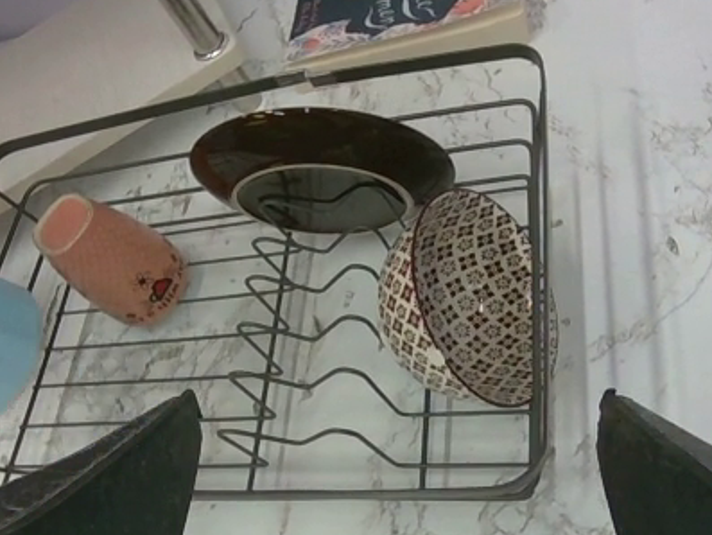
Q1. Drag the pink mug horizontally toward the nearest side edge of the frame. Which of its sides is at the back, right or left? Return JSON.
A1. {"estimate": "right"}

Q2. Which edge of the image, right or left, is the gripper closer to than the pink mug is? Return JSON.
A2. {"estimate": "right"}

